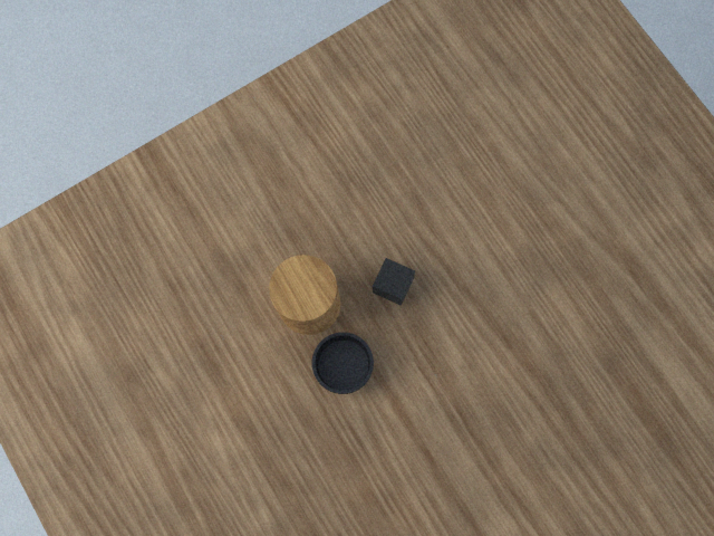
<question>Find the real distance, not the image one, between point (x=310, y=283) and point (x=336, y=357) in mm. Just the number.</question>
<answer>95</answer>
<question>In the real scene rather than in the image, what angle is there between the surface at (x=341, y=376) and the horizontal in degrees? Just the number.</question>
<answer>0</answer>
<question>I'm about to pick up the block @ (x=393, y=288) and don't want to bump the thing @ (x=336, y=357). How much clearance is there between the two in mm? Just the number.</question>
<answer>50</answer>
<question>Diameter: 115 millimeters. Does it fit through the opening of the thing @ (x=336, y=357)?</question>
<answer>No</answer>
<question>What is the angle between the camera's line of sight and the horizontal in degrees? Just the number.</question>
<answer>76</answer>
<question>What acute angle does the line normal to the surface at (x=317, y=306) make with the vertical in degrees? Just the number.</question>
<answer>0</answer>
